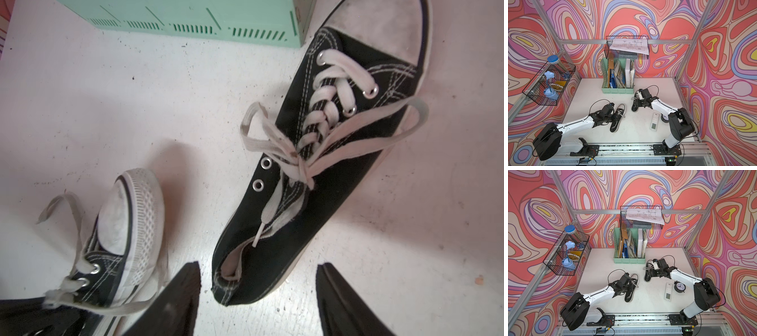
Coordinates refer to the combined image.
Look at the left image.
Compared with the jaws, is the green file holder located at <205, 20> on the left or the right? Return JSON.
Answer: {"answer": "left"}
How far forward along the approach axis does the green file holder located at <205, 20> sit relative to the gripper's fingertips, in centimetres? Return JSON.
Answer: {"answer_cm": 16.5}
